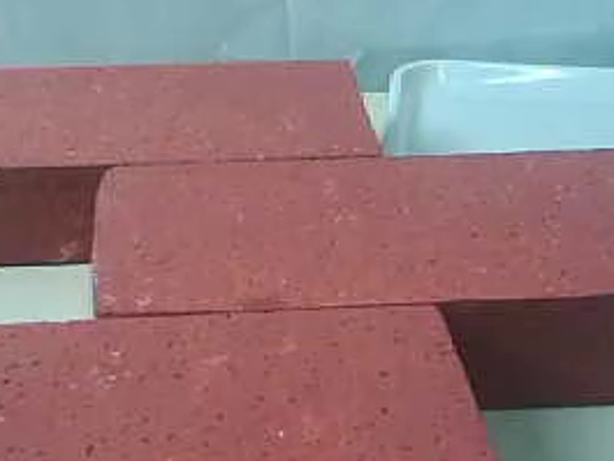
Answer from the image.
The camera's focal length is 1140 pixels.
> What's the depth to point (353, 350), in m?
~0.377 meters.
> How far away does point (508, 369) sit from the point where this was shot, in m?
~0.423 meters.
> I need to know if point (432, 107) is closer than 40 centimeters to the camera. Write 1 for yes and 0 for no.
0
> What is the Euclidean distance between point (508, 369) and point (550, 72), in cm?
~33.3 centimeters.
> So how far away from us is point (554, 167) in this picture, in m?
~0.498 meters.
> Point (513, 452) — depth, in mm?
~413 millimeters.
